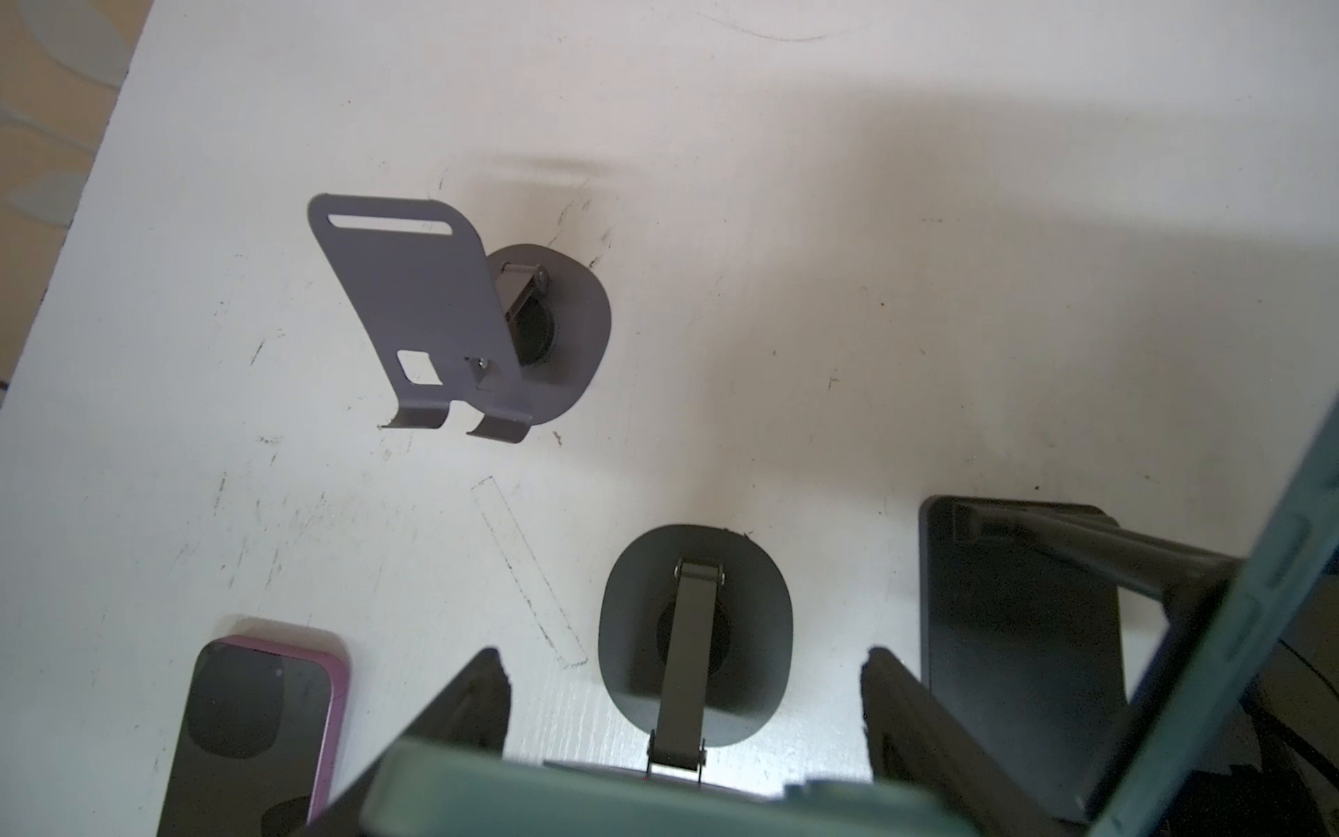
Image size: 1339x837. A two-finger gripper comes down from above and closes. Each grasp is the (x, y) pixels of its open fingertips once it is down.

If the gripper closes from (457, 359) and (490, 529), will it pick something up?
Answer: No

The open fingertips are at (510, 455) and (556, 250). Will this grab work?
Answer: No

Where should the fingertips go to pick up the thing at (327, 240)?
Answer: [[384, 404], [389, 186]]

